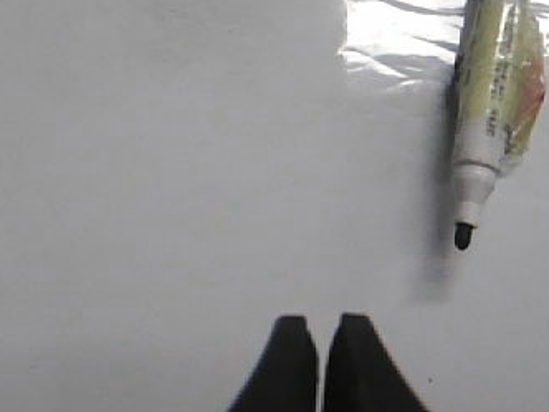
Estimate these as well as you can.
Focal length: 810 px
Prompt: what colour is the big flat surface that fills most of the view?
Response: it's a pale greyish white.

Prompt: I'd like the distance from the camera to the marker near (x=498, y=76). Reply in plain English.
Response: 9.7 inches or so.

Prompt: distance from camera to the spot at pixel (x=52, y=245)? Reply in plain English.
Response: Its depth is about 10.4 inches.

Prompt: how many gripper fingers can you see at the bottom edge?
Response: there are two gripper fingers.

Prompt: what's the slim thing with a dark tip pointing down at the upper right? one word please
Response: marker

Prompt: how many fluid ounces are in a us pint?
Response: 16 fluid ounces

